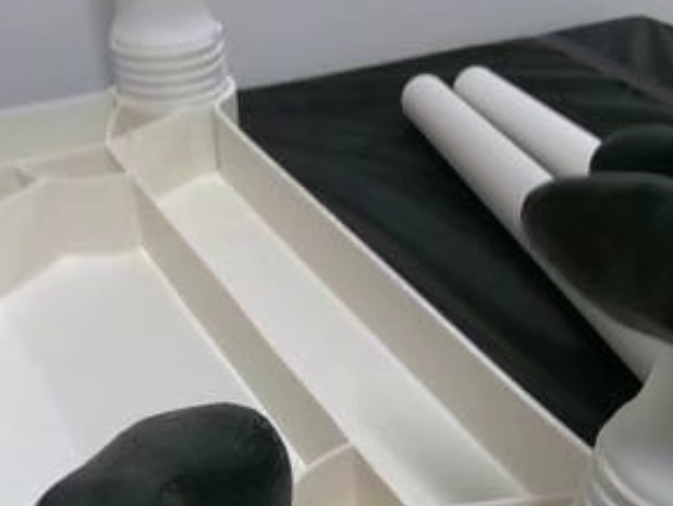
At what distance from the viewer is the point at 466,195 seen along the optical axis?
455 mm

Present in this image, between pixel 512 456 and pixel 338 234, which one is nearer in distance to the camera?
pixel 512 456

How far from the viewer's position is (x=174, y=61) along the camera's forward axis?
46.7 cm

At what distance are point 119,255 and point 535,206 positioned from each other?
0.242 m

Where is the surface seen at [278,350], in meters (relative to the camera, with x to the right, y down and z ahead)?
(-0.018, 0.033, 0.322)

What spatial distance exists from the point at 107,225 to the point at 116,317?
0.143 ft

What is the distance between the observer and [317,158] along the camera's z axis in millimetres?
484

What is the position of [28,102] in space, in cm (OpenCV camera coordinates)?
(-13.1, -6.3, 45.1)

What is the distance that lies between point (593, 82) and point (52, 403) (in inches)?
15.52

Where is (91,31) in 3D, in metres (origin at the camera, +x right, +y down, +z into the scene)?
(-0.104, -0.095, 0.453)

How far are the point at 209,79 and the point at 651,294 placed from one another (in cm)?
34.9

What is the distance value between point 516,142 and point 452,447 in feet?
0.597

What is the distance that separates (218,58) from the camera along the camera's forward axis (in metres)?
0.480

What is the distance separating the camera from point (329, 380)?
1.116 feet

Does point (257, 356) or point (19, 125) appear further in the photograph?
point (19, 125)

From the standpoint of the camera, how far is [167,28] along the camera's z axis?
0.465 metres

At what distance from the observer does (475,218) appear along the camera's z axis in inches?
17.15

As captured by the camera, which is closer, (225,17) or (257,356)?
(257,356)

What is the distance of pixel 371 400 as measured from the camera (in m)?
0.331

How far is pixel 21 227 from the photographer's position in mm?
382
